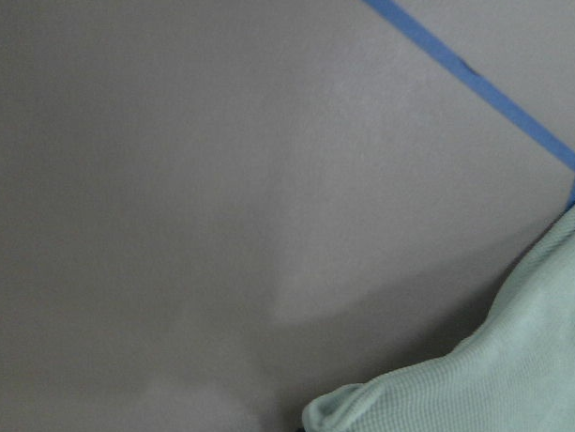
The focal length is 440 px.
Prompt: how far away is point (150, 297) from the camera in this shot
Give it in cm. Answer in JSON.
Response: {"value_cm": 15.8}

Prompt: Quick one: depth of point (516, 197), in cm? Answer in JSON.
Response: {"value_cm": 22.4}

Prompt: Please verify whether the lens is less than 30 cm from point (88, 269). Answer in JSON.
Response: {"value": true}

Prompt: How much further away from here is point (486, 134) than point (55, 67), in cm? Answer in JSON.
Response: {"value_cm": 6.8}

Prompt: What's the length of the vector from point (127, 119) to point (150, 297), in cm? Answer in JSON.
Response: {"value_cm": 6.4}

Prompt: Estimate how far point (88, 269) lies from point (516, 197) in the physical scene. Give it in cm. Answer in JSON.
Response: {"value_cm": 20.2}

